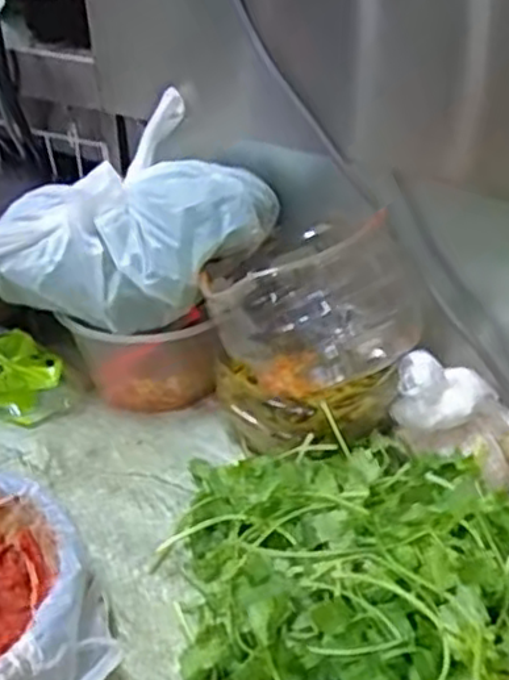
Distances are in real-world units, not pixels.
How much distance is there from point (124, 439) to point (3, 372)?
0.386ft

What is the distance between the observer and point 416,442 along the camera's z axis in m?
0.615

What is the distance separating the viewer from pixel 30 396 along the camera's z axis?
0.704 m

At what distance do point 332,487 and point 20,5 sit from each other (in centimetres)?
56.3

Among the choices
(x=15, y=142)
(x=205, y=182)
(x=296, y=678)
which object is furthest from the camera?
(x=15, y=142)

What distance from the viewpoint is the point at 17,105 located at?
0.864 meters

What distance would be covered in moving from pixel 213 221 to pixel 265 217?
0.061m

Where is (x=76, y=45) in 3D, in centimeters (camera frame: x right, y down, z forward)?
(-16.9, -27.7, 79.5)

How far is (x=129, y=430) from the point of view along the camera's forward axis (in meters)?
0.690

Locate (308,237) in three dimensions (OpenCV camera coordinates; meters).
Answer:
(0.044, -0.083, 0.687)

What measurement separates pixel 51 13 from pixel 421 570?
2.054 ft

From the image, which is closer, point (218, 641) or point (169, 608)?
point (218, 641)

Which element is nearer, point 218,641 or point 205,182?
point 218,641

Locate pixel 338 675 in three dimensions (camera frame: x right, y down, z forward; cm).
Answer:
(4.4, 17.7, 42.3)

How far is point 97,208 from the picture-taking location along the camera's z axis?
66.5cm

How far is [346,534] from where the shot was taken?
511 mm

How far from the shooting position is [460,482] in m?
0.548

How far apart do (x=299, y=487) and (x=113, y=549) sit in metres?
0.149

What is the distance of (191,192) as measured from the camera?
65.0 centimetres

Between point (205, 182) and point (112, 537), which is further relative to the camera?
point (205, 182)

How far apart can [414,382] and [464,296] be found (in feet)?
0.382

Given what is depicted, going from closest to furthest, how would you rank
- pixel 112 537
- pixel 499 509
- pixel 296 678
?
pixel 296 678 → pixel 499 509 → pixel 112 537

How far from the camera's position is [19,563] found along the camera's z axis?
1.751 ft
